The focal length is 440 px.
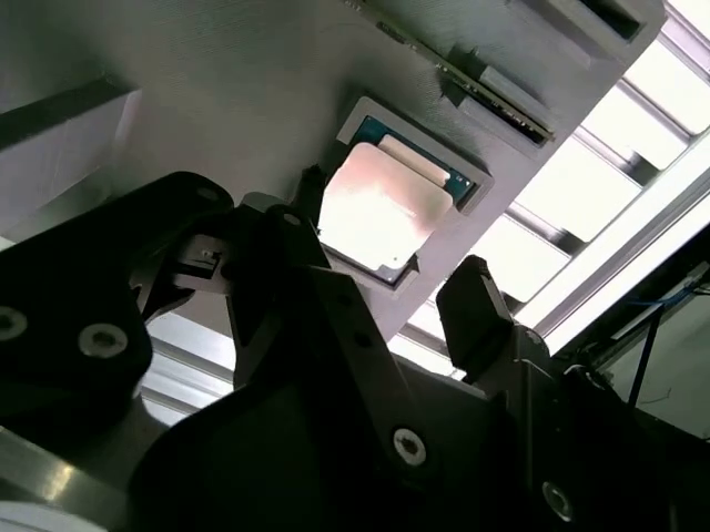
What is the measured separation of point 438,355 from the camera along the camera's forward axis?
0.755ft

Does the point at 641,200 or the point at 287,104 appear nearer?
the point at 287,104

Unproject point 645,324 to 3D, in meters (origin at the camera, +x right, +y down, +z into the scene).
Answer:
(0.698, 0.145, 1.040)

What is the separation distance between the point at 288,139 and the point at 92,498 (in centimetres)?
13.2

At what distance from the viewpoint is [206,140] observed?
0.533 feet

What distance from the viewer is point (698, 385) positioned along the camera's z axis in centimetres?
119.8

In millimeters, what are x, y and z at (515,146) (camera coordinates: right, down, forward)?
(52, -38, 142)

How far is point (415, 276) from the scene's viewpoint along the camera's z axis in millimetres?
182

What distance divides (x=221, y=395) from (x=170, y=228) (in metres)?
0.18

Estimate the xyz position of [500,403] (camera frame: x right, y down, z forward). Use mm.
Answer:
(31, 29, 92)

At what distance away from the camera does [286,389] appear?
7.3 cm

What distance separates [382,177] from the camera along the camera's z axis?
6.11 inches

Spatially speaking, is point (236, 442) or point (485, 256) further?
point (485, 256)

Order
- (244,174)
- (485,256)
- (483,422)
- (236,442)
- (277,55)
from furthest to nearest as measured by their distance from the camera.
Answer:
(485,256)
(244,174)
(277,55)
(483,422)
(236,442)

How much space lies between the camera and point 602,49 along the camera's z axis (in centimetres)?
12.7

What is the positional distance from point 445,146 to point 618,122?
0.07m

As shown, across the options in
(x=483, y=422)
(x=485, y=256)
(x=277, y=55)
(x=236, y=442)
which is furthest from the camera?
(x=485, y=256)

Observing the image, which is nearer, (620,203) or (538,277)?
(620,203)

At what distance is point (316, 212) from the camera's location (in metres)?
0.13

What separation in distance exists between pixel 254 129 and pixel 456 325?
3.91 inches

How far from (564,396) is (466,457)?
0.119ft

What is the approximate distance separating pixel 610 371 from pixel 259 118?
4.207 ft

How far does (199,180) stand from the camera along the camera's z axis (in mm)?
111
